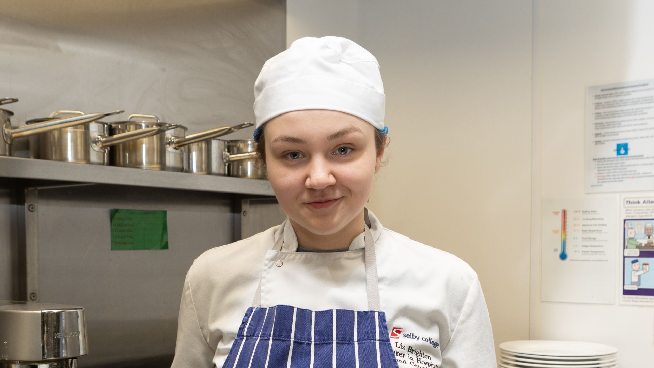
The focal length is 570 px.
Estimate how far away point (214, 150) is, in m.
1.770
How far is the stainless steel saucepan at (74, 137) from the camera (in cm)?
139.6
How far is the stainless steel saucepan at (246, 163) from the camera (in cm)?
183.0
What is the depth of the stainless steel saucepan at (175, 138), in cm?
154.7
